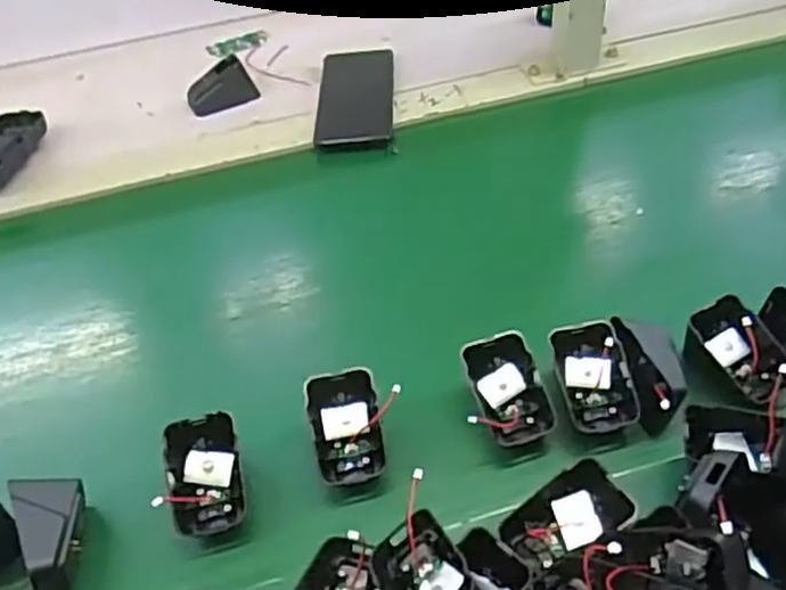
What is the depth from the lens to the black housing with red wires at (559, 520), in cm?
41.8
